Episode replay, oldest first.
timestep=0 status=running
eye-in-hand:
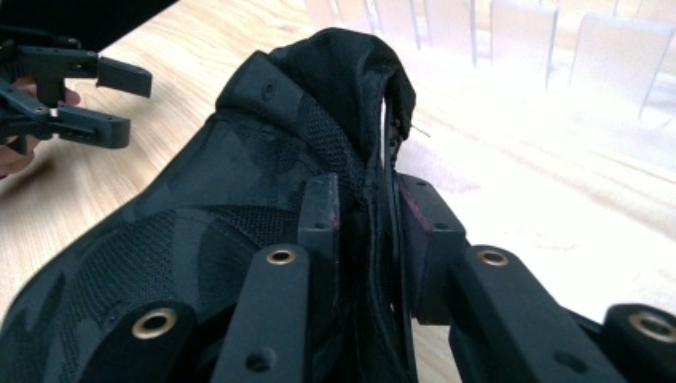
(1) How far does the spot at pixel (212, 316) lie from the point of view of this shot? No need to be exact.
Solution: Approximately 0.06 m
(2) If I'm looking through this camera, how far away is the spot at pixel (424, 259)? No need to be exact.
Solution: Approximately 0.08 m
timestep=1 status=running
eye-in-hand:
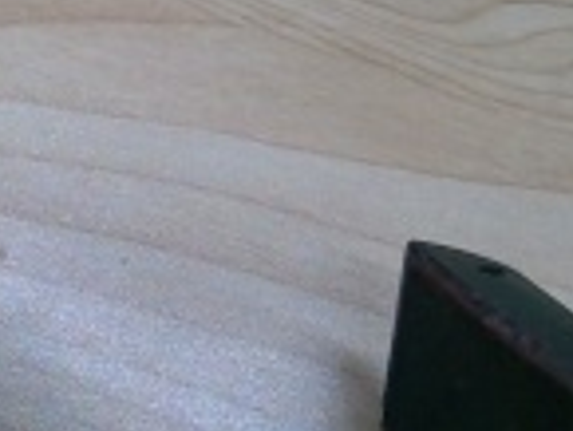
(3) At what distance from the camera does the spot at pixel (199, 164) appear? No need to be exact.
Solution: Approximately 0.13 m
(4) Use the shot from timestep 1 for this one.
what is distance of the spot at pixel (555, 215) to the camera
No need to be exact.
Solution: Approximately 0.14 m
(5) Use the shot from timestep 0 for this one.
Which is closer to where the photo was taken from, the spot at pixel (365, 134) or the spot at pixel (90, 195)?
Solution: The spot at pixel (365, 134)
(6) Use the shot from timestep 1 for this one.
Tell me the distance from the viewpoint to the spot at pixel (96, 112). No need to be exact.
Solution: Approximately 0.13 m
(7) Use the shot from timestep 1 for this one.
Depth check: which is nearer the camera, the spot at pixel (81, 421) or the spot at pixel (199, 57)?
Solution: The spot at pixel (81, 421)
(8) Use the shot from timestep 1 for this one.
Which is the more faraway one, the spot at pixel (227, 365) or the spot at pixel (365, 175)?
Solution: The spot at pixel (365, 175)
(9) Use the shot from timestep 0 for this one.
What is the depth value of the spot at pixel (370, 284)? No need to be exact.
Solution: Approximately 0.08 m
